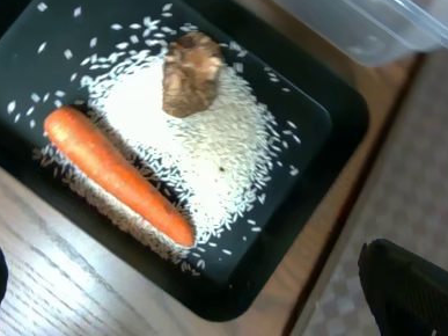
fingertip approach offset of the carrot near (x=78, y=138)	15.4 cm
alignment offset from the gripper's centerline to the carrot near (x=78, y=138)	Left: 7.1 cm / down: 4.6 cm
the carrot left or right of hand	Left
